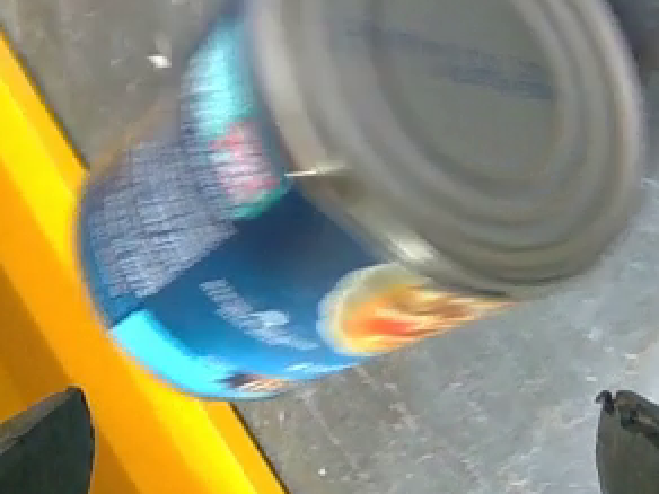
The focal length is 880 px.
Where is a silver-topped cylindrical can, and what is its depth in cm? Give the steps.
Position in the image: (393, 150)
Edge pixels: (202, 39), (547, 292)
Apparent size = √((547 − 202)² + (292 − 39)²) = 428 px
Actual size ≈ 7.4 cm
Distance = focal length × actual size ÷ apparent size = 880 × 7.4 ÷ 428 = 15.2 cm
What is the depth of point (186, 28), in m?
0.290
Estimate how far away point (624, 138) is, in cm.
16.5
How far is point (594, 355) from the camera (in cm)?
22.1
